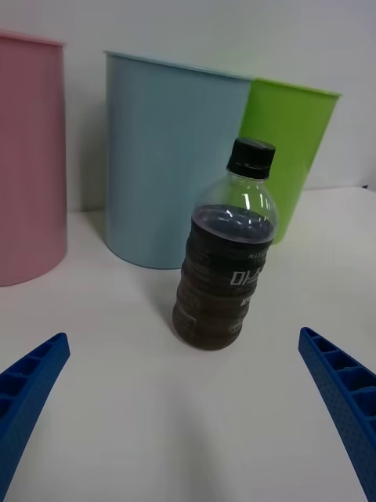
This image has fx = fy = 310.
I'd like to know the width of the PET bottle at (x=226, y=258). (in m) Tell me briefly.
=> Measured across, the PET bottle at (x=226, y=258) comes to 0.064 metres.
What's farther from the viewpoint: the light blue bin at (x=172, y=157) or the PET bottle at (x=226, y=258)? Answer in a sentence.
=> Of the light blue bin at (x=172, y=157) and the PET bottle at (x=226, y=258), the more remote from the camera is the light blue bin.
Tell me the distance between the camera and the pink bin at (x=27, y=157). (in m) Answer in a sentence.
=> The camera sees the pink bin at (x=27, y=157) at a depth of 0.268 metres.
